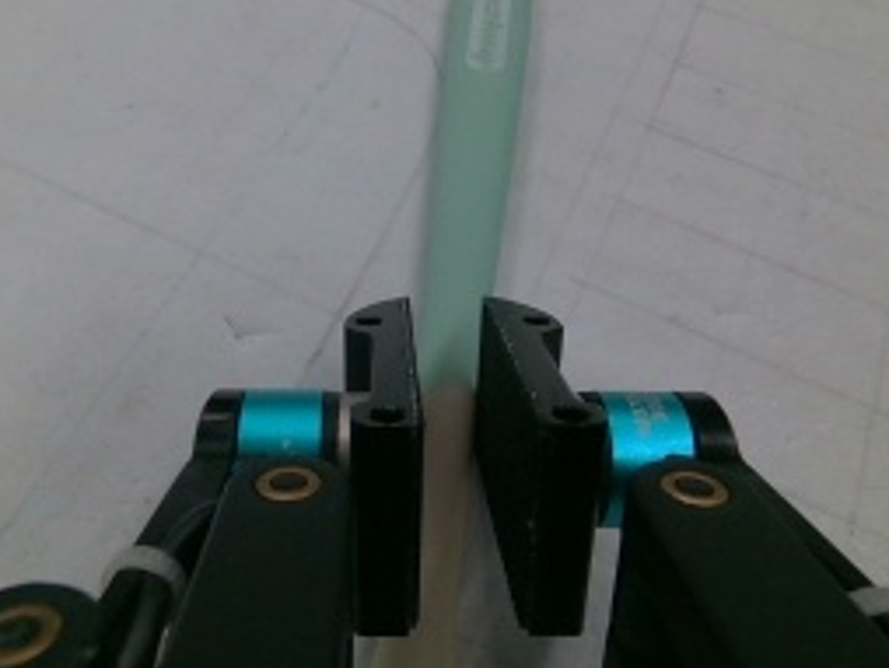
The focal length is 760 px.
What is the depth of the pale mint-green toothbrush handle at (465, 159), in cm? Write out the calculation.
True span ≈ 1.3 cm
Endpoints: (437, 156), (510, 164)
Span in the image = √((510 - 437)² + (164 - 156)²) = 73 px
Distance from the camera = focal length × true span / span in the image = 760 × 1.3 / 73 = 13.5 cm
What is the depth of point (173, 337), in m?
0.114
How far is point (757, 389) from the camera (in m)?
0.115
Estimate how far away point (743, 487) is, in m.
0.066
